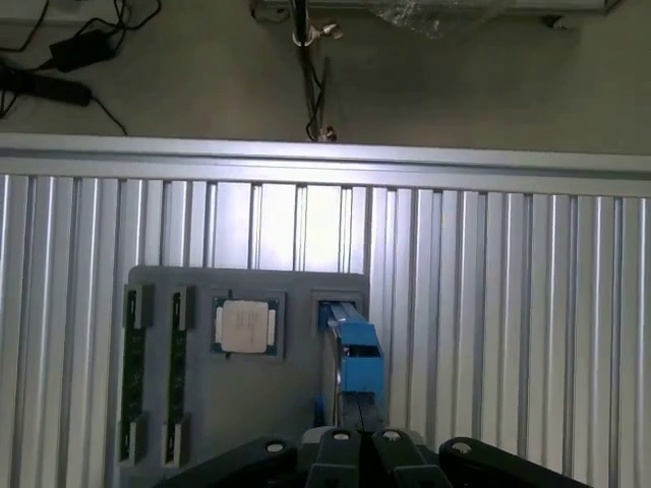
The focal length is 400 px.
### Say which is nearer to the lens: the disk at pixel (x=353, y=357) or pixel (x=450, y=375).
disk at pixel (x=353, y=357)

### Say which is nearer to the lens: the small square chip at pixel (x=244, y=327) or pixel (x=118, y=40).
small square chip at pixel (x=244, y=327)

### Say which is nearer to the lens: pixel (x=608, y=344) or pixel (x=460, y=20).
pixel (x=608, y=344)

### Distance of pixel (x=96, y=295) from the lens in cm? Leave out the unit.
34.7

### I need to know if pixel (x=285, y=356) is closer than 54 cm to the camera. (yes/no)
yes

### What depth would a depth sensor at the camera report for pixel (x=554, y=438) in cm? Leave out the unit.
34.2

